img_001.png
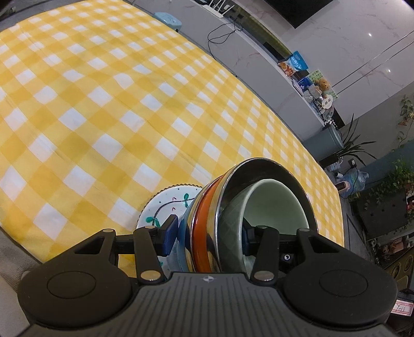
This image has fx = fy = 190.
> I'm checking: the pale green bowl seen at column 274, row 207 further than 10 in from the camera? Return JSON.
{"value": false}
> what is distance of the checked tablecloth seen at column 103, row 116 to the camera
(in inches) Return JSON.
{"value_in": 8}
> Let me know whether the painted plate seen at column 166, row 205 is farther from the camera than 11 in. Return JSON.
{"value": false}
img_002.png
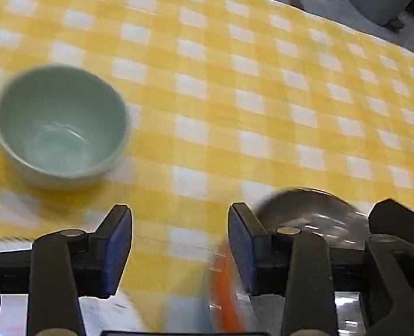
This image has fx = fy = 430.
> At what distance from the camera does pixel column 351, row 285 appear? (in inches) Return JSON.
{"value_in": 4}
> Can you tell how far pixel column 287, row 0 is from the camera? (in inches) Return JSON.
{"value_in": 54}
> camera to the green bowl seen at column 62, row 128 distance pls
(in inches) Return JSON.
{"value_in": 12}
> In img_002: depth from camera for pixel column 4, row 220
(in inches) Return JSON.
{"value_in": 10}
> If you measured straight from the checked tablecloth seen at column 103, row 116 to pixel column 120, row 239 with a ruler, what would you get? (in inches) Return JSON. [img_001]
{"value_in": 7}
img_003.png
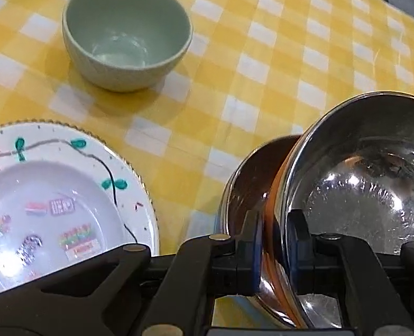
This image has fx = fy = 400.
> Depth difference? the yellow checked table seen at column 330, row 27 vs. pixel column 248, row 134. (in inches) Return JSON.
{"value_in": 4}
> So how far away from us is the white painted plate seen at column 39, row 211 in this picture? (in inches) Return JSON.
{"value_in": 8}
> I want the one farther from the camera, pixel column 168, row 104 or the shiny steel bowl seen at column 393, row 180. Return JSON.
{"value": "pixel column 168, row 104"}
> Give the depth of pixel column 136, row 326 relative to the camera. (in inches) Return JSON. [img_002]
{"value_in": 9}
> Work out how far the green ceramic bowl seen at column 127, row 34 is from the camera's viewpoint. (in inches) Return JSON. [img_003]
{"value_in": 12}
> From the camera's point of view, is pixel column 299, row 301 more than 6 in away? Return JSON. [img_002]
{"value": false}
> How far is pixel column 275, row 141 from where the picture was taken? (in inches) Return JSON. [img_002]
{"value_in": 16}
